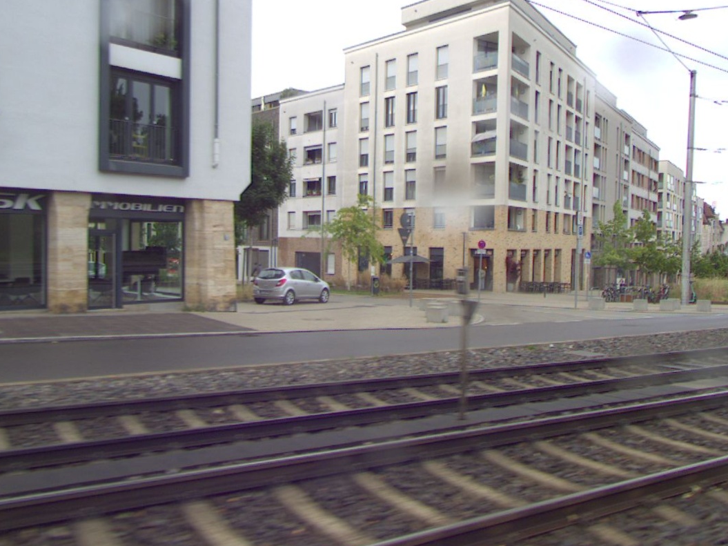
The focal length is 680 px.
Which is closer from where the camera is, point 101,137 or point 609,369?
point 609,369

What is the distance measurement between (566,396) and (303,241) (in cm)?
5565

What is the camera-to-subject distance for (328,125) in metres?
59.8

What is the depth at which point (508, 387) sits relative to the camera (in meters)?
8.65

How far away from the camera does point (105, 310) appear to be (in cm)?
1783

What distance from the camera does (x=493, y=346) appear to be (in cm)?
1313

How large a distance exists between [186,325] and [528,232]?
134 feet

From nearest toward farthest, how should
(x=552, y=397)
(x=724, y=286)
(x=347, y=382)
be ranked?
(x=552, y=397) < (x=347, y=382) < (x=724, y=286)

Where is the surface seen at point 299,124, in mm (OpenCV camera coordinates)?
(-6099, -13314, 62987)

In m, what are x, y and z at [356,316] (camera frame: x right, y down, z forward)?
(-0.25, 1.17, 19.35)

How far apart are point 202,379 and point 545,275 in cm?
4654

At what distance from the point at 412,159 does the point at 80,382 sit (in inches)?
1813

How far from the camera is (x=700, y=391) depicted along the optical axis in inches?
316

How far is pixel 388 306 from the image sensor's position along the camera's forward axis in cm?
2419

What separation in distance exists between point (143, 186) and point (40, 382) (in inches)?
460

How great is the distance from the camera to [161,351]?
11558 mm

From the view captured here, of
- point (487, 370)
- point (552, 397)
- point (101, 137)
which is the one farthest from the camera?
point (101, 137)

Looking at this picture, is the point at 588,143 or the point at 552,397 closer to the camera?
the point at 552,397

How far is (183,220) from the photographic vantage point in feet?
67.8

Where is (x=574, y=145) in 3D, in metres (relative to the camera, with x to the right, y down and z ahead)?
(19.43, -11.33, 64.28)

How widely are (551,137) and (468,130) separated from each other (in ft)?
36.3

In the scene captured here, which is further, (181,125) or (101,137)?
(181,125)

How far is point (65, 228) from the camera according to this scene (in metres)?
17.6
